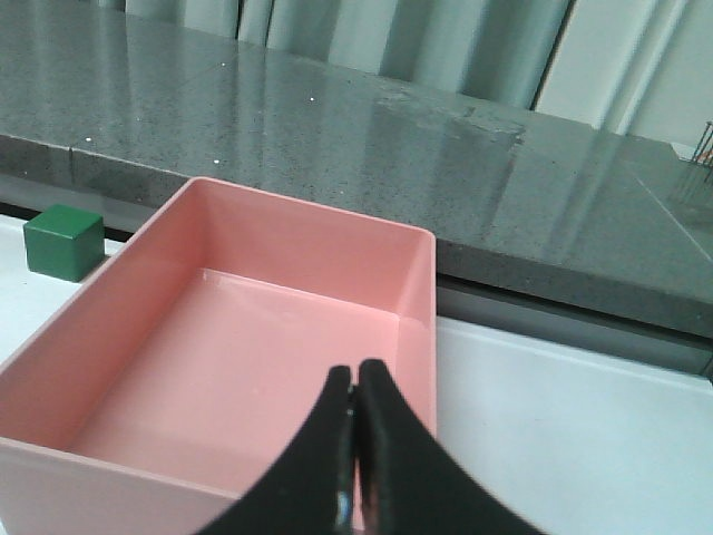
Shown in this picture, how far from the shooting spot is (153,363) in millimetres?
445

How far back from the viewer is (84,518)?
281mm

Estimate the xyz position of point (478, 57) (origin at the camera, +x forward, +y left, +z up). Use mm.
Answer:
(1105, -251, 395)

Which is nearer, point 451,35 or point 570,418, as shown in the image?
point 570,418

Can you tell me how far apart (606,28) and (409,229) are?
2.541ft

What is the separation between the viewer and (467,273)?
55.7 cm

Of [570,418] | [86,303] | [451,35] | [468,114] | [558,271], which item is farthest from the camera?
[451,35]

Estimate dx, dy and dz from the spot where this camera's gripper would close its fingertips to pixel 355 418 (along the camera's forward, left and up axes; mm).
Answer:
(-27, 2, 5)

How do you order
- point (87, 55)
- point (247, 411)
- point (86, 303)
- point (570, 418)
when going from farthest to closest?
point (87, 55)
point (570, 418)
point (247, 411)
point (86, 303)

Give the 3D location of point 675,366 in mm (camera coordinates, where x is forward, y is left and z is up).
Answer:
(594, -346, -120)

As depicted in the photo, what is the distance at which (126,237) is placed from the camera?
1.940ft

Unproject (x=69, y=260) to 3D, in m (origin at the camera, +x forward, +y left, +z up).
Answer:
(0.510, 0.261, -0.005)

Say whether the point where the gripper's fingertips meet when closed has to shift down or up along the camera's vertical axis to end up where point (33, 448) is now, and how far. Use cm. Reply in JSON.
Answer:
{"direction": "down", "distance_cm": 5.9}

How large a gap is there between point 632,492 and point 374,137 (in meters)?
0.519

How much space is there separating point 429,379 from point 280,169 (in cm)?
32.8

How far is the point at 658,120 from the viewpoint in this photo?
3.630 ft

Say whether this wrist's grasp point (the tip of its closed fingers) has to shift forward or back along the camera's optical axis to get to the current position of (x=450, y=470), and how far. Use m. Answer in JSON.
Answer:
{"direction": "back", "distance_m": 0.042}

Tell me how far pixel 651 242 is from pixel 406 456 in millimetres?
666

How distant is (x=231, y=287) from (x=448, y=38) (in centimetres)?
78.8

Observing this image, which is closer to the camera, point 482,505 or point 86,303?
point 482,505

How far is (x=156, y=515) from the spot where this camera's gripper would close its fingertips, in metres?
0.207

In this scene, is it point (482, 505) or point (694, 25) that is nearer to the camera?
point (482, 505)

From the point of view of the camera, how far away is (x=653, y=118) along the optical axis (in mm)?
1107

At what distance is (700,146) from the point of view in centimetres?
108.5

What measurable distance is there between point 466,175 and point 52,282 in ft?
1.608

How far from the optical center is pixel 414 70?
1148mm

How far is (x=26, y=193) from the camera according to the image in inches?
22.78
